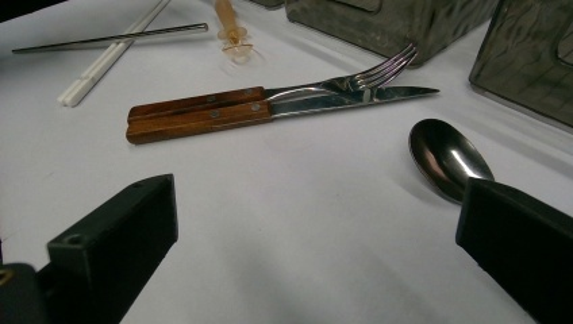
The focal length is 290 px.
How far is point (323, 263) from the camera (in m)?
0.13
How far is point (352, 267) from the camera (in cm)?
12.5
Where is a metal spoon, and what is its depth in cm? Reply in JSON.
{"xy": [450, 158], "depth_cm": 13.7}
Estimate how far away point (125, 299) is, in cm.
6.3
